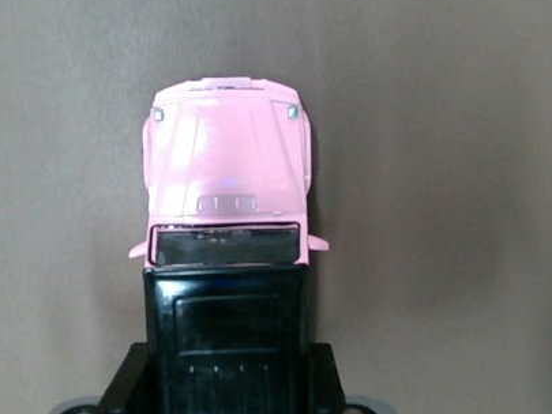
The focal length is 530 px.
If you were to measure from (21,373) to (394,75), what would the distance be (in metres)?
0.165

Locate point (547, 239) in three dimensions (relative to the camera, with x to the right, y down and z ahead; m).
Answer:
(0.096, 0.011, 0.189)

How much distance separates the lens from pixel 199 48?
0.171 meters

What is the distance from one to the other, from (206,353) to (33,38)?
11.5 cm

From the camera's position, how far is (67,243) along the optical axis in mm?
179

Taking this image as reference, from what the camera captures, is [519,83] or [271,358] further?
[519,83]

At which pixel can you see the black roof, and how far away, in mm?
[228,361], 143 mm

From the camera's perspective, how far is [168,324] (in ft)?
0.462

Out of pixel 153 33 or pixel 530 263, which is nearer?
pixel 153 33

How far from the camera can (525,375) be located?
19.6 centimetres

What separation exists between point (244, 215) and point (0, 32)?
102 mm

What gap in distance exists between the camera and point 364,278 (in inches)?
7.37

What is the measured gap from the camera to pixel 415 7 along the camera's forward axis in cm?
17.4

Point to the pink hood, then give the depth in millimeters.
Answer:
(225, 157), 154 millimeters

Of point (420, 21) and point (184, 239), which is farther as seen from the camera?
point (420, 21)

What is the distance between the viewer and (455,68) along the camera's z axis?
0.178 m

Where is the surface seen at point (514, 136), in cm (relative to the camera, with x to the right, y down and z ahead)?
(8.2, -2.4, 18.3)

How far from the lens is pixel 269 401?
0.145 meters

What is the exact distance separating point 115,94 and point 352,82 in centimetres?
7.9
